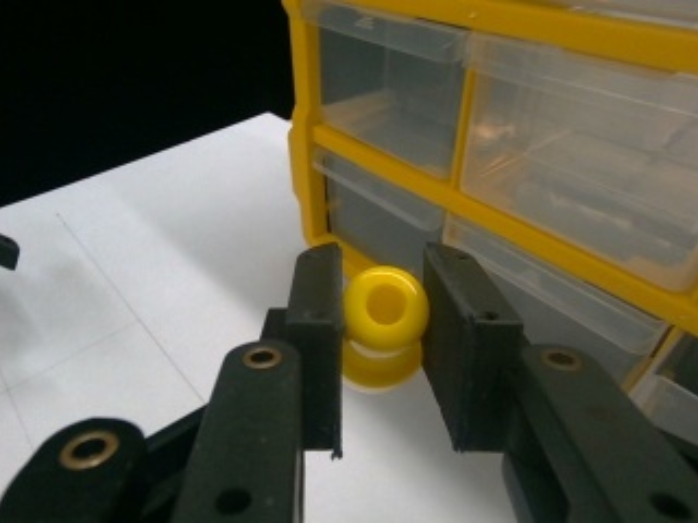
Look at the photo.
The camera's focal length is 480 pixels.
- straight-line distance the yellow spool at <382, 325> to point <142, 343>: 29.1 cm
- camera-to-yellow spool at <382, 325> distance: 9.4 cm
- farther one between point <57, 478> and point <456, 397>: point <456, 397>
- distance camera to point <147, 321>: 35.2 cm
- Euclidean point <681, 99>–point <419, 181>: 13.1 cm
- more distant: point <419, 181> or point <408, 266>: point <408, 266>
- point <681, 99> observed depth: 16.7 cm
